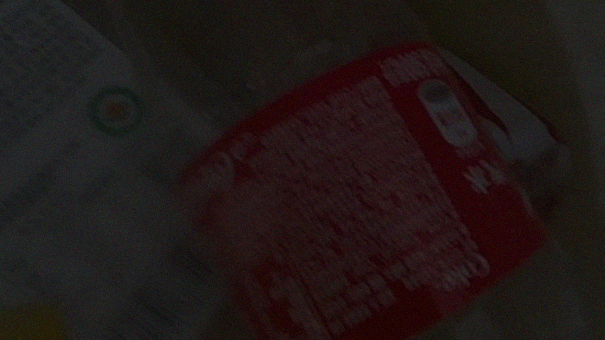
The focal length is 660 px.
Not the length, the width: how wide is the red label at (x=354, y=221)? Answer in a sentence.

In reality, the red label at (x=354, y=221) is 57mm wide.

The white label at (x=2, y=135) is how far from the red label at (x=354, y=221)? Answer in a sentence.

A string stretched from the red label at (x=354, y=221) to the white label at (x=2, y=135) would measure 83mm.

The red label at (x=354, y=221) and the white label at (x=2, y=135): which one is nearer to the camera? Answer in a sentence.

Measured from the camera, the closer of the red label at (x=354, y=221) and the white label at (x=2, y=135) is the red label.

